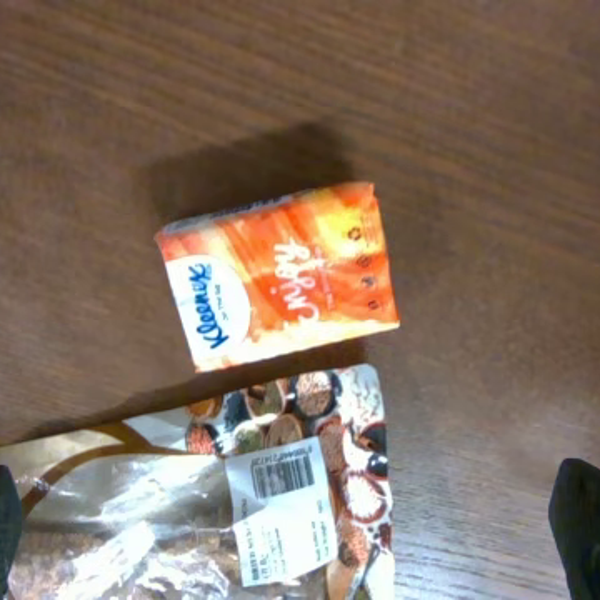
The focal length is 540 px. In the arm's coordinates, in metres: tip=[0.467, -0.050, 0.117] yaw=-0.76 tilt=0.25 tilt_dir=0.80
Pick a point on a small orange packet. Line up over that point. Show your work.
Small orange packet: at (275, 260)
Where the gripper would land: (286, 344)
Error right in the picture: about -0.004 m
Error up in the picture: about 0.029 m
Picture right, in the arm's axes = (cos(yaw), sin(yaw)) = (cos(-0.76), sin(-0.76)) = (0.725, -0.689)
Picture up, in the arm's axes = (-sin(yaw), cos(yaw)) = (0.689, 0.725)
Move = error right * picture right + error up * picture up = -0.004 * (0.725, -0.689) + 0.029 * (0.689, 0.725) = (0.017, 0.024) m
Goal = tip + move = (0.467, -0.050) + (0.017, 0.024) = (0.484, -0.026) m
Length of the move = sqrt(0.017^2 + 0.024^2) = 0.029 m
Lined up already (within 0.02 m)? 0.029 >= 0.02, so no
